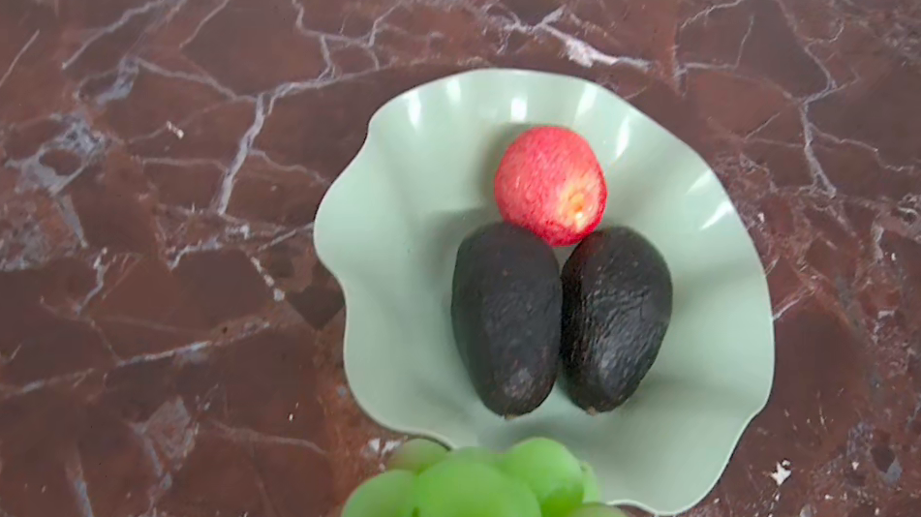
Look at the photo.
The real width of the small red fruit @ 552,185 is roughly 6.0 centimeters.
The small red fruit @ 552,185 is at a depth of 32.9 centimeters.
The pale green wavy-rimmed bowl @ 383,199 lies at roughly 32.5 centimeters from the camera.
